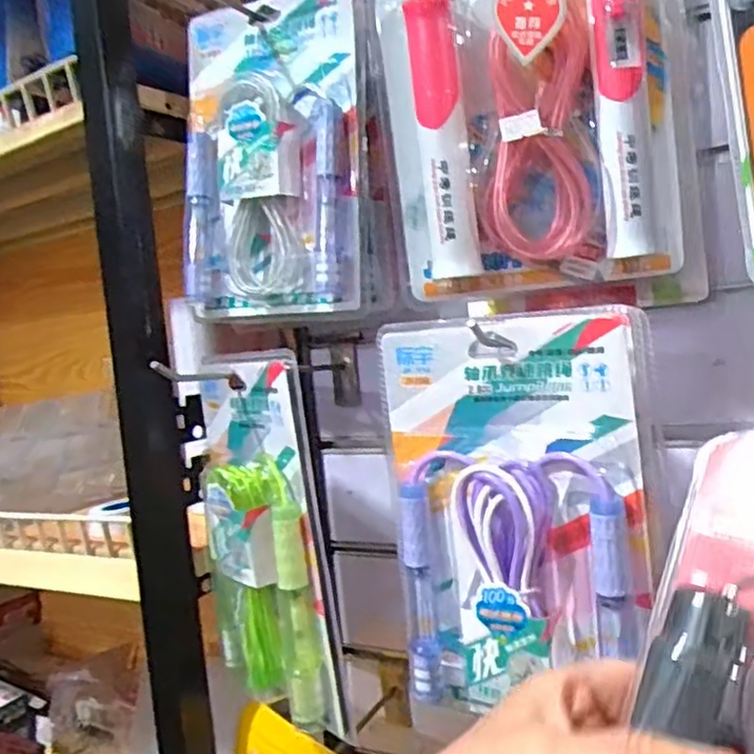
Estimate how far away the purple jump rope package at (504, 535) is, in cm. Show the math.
Endpoints: (478, 319), (478, 715)
Actual size ~ 21.6 cm
Size in pixels = 715 - 319 = 396 px
Focal length ~ 690 px
Depth = focal length * actual size / size in pixels = 690 * 21.6 / 396 = 37.6 cm
